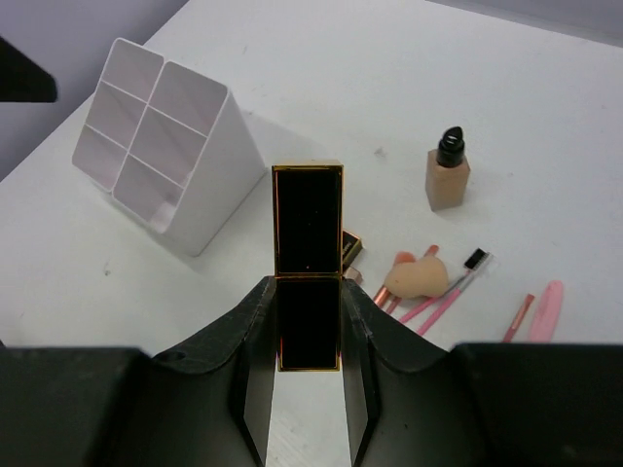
- Measured from the camera, what are the coordinates of the black-gold lipstick tube along x right, y down, z forward? Please use m.
= (0.000, 0.005, 0.125)
